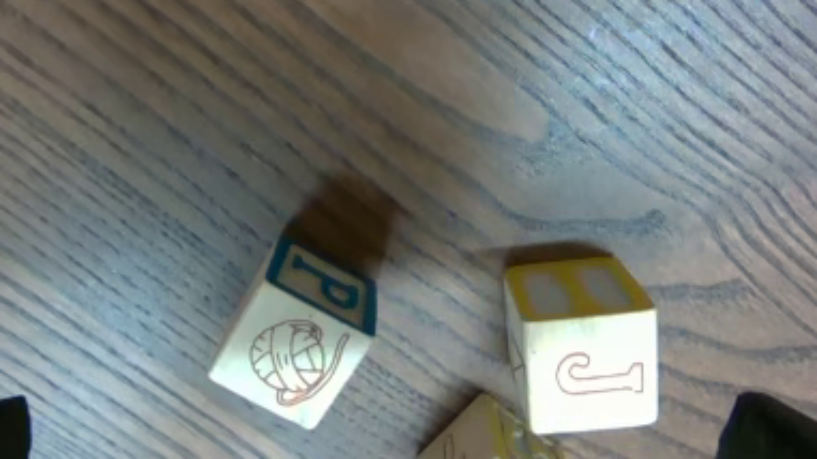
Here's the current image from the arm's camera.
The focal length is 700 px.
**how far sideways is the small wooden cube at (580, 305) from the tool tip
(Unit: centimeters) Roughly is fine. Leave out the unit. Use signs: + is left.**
-5

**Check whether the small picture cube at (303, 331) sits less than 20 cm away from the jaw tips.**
yes

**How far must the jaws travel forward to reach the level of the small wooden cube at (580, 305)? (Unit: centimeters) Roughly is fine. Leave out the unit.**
6

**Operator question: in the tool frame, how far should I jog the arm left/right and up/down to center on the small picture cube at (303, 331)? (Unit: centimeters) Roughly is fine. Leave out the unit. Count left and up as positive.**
1, -3

